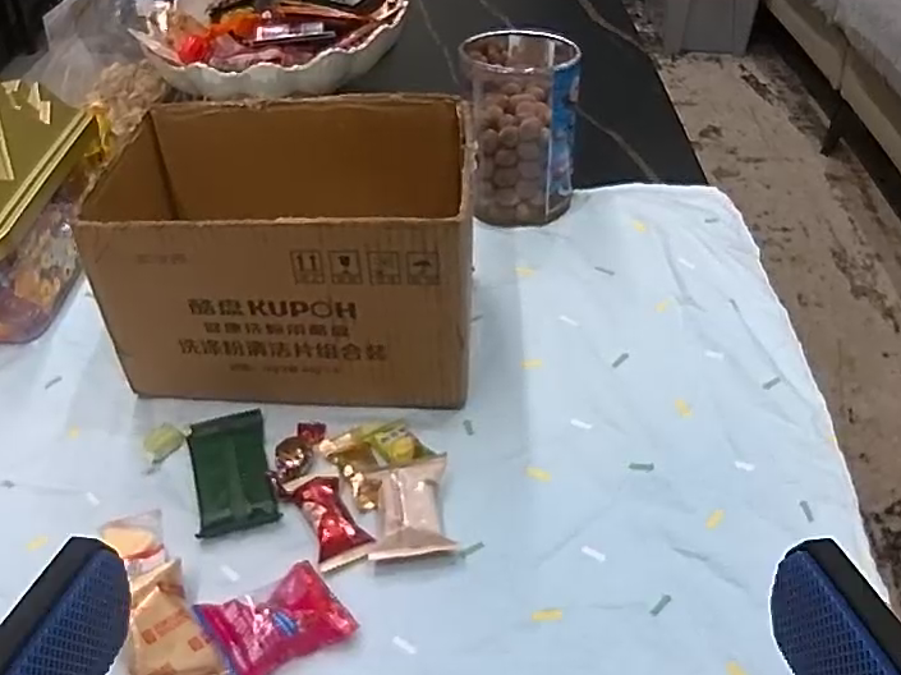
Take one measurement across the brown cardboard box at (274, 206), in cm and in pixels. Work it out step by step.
Physical size ≈ 20.4 cm
Edge pixels: (274, 101), (274, 400)
Size in pixels = 400 - 101 = 299 px
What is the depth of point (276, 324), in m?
0.456
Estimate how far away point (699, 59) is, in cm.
179.8
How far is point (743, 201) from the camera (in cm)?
135.0
